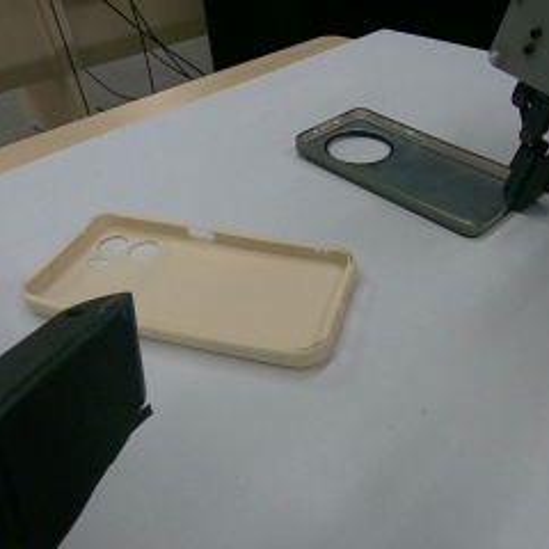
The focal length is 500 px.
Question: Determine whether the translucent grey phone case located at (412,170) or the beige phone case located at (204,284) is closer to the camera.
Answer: the beige phone case

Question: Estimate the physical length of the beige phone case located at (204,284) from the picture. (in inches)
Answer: 6.7 inches

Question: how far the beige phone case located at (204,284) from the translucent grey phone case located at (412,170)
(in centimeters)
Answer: 17.6 centimeters

